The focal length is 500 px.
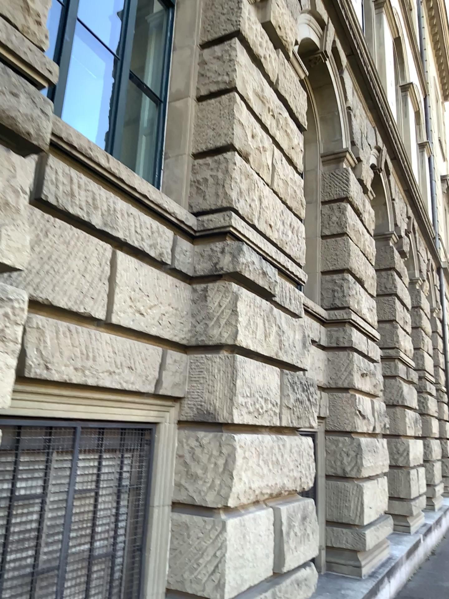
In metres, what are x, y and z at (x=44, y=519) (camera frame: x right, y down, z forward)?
(-0.94, 1.19, 2.61)

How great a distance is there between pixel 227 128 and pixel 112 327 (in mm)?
1862

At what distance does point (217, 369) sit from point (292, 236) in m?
1.86

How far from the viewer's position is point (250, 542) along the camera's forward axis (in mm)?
3352

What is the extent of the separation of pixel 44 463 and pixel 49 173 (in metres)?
1.49

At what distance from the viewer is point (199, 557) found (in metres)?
3.02

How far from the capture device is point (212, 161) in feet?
12.4

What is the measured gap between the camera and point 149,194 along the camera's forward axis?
10.5 feet

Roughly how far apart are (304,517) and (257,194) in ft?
8.69

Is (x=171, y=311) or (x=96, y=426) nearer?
(x=96, y=426)

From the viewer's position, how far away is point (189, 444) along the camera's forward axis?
320cm

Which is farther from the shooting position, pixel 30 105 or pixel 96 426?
pixel 96 426

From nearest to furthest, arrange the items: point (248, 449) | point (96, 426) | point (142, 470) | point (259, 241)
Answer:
point (96, 426) < point (142, 470) < point (248, 449) < point (259, 241)

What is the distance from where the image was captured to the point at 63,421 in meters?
2.73

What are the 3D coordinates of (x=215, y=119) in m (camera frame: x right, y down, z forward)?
(-0.07, -1.35, 3.85)

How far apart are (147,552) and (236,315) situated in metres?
1.59

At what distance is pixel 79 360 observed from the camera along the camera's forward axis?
2596 millimetres

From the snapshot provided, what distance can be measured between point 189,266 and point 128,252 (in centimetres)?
61

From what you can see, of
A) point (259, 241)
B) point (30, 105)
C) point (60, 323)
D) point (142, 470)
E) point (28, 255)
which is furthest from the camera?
point (259, 241)

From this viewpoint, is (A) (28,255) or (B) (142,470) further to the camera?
(B) (142,470)

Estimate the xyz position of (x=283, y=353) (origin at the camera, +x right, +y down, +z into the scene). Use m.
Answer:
(0.48, 0.49, 4.04)

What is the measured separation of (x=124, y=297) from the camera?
293 centimetres

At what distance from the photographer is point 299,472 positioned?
4.03 metres
